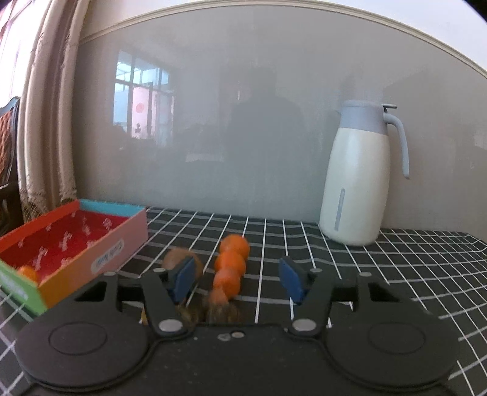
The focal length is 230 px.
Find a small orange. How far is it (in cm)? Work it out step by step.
Position in the image: (236, 242)
Endpoints: (221, 241), (250, 249)
Span in pixels = √((250 − 221)² + (249 − 241)²) = 30 px
Physical span ≈ 4.2 cm
Depth = focal length × physical span / span in pixels = 230 × 4.2 / 30 = 32.2 cm
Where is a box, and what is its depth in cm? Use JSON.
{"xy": [83, 239], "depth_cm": 34.0}
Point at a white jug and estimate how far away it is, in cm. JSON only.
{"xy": [359, 165], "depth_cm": 35.1}
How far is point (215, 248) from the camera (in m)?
0.371
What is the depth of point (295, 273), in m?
0.096
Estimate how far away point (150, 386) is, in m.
0.034
